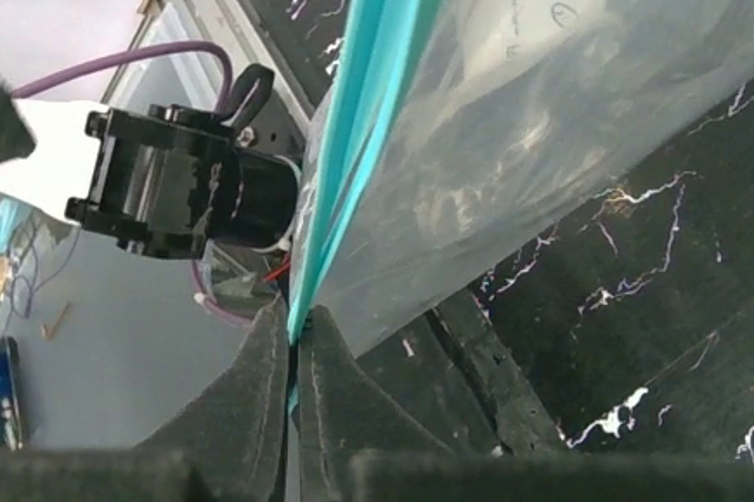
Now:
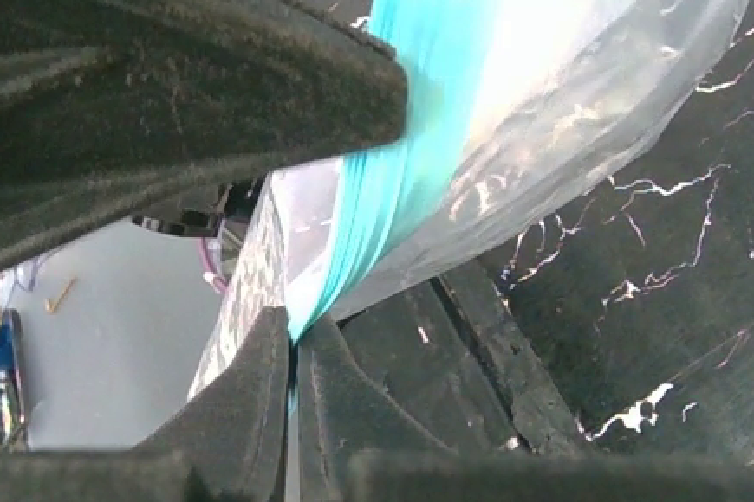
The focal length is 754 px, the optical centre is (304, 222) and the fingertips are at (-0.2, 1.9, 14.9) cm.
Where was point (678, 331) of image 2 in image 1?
[651, 335]
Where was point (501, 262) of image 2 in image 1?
[481, 274]
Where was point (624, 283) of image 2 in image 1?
[599, 290]
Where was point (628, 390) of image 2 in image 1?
[606, 395]
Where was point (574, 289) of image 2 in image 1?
[551, 299]
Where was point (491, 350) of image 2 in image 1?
[474, 361]
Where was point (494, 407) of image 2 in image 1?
[478, 417]
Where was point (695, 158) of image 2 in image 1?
[662, 166]
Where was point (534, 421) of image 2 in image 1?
[517, 429]
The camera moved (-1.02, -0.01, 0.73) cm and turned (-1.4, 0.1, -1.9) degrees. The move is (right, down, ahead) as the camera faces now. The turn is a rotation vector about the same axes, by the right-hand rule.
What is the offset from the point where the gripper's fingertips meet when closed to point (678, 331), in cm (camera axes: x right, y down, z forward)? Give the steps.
Same point in image 1: (651, 335)
Lens distortion: small
Corrected for the turn = (651, 335) rotated by (1.4, -0.1, 1.9) degrees = (645, 328)
Shift in x = 645 - 678 = -33 px
Pixels from centre = 645 - 304 = 341 px
Depth = (focal length * move right - pixels from centre * move ahead) / shift = (754 * (-1.02) - 341 * 0.73) / (-33) = (-769.08 - 248.93) / (-33) = -1018.01 / (-33) = 30.8 cm
Right of the camera: about 15.4 cm
Down from the camera: about 4.5 cm
Offset = (right, down, depth) - fingertips = (15.4, 4.5, 30.8) - (-0.2, 1.9, 14.9) = (15.6, 2.6, 15.9) cm
Between the fingers? no
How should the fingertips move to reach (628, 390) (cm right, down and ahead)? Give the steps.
Same point in image 1: (606, 395)
Lens distortion: small
Corrected for the turn = (606, 395) rotated by (1.4, -0.1, 1.9) degrees = (597, 385)
Shift in x = 597 - 628 = -31 px
Pixels from centre = 597 - 304 = 293 px
Depth = (focal length * move right - pixels from centre * move ahead) / shift = (754 * (-1.02) - 293 * 0.73) / (-31) = (-769.08 - 213.89) / (-31) = -982.97 / (-31) = 31.7 cm
Right of the camera = (x - centre x) * depth / focal length = (628 - 304) * 31.7 / 754 = 13.6 cm
Down from the camera = (y - centre y) * depth / focal length = (390 - 222) * 31.7 / 754 = 7.1 cm
Offset = (right, down, depth) - fingertips = (13.6, 7.1, 31.7) - (-0.2, 1.9, 14.9) = (13.8, 5.2, 16.8) cm
Between the fingers? no
